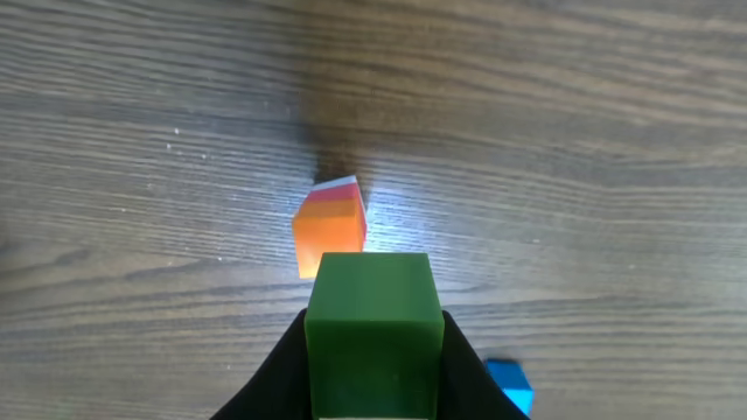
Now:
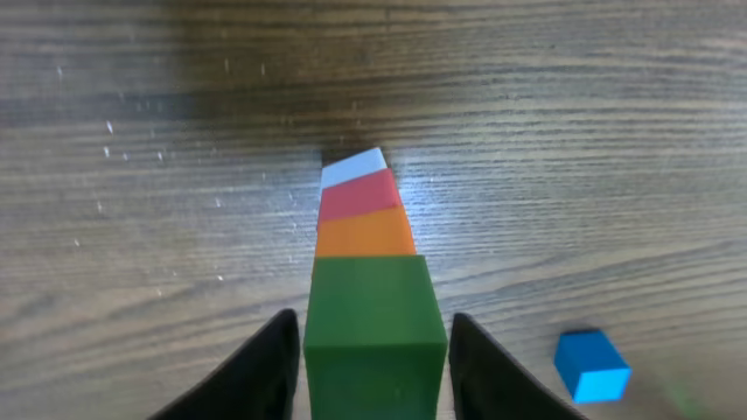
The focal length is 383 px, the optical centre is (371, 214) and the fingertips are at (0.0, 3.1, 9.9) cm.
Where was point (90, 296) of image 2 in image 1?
[117, 256]
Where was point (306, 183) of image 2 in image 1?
[300, 194]
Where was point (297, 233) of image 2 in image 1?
[285, 232]
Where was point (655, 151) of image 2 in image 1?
[551, 212]
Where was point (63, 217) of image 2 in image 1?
[121, 188]
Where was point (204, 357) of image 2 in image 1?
[188, 329]
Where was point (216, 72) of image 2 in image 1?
[258, 108]
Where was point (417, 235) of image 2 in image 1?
[376, 248]
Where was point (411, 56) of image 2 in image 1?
[386, 119]
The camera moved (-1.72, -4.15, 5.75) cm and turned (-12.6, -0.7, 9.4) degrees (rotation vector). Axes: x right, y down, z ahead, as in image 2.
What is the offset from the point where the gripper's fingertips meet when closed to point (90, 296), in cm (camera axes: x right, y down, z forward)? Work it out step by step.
Same point in image 1: (117, 256)
Lens distortion: small
Corrected for the turn = (117, 256) rotated by (12.6, 0.7, -9.4) degrees = (130, 212)
Shift in y = 212 − 296 = -84 px
Pixels from centre = 212 − 214 = -2 px
Depth = (focal length × move down − pixels from centre × move ahead) / shift = (383 × (-4.15) − (-2) × 5.75) / (-84) = (-1589.45 − (-11.5)) / (-84) = -1577.95 / (-84) = 18.8 cm
Right of the camera ≈ -14.0 cm
Down from the camera ≈ 4.1 cm
From the fingertips = (right, down, depth) − fingertips = (-14.0, 4.1, 18.8) − (0.0, 3.1, 9.9) = (-14.0, 1.0, 8.9) cm
Between the fingers? no
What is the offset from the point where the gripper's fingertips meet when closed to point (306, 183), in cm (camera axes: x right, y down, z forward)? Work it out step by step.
Same point in image 1: (300, 194)
Lens distortion: small
Corrected for the turn = (300, 194) rotated by (12.6, 0.7, -9.4) degrees = (293, 120)
Shift in y = 120 − 183 = -63 px
Pixels from centre = 120 − 214 = -94 px
Depth = (focal length × move down − pixels from centre × move ahead) / shift = (383 × (-4.15) − (-94) × 5.75) / (-63) = (-1589.45 − (-540.5)) / (-63) = -1048.95 / (-63) = 16.7 cm
Right of the camera = (x − centre x) × depth / focal length = (306 − 371) × 16.7 / 383 = -2.8 cm
Down from the camera = (y − centre y) × depth / focal length = (183 − 214) × 16.7 / 383 = -1.4 cm
From the fingertips = (right, down, depth) − fingertips = (-2.8, -1.4, 16.7) − (0.0, 3.1, 9.9) = (-2.8, -4.5, 6.8) cm
Between the fingers? no
